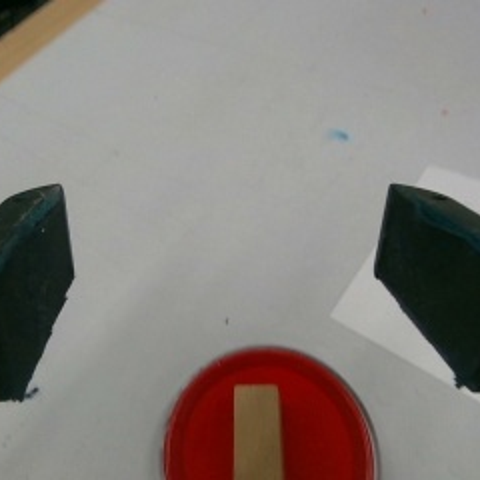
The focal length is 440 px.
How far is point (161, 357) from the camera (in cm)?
20.1
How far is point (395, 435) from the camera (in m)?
0.165
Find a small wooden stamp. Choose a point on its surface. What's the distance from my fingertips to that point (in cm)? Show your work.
Where the fingertips would meet: pixel (221, 221), depth ≈ 10.8 cm
Small wooden stamp: pixel (259, 429), depth ≈ 14.2 cm
Forward = object depth - fingertip depth = 14.2 - 10.8 = 3.4 cm
Right of the fingertips ≈ 1.4 cm
Down from the fingertips ≈ 6.6 cm
Distance = sqrt(forward^2 + right^2 + down^2) = sqrt(3.4^2 + 1.4^2 + 6.6^2) = 7.6 cm
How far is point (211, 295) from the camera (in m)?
0.213
